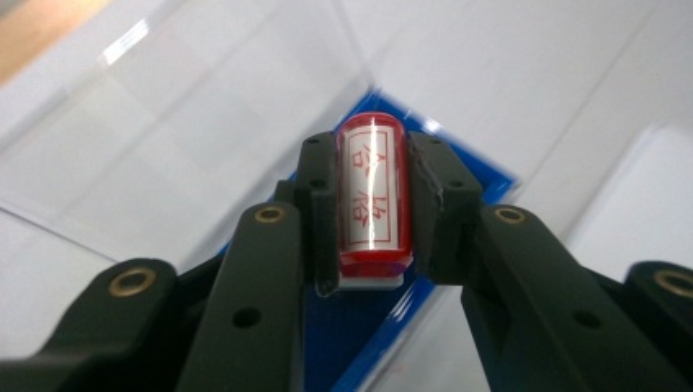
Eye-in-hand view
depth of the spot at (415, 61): 21cm
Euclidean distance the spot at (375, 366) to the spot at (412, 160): 8cm
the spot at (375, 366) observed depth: 14cm
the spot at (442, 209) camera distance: 8cm
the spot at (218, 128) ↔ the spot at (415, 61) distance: 12cm
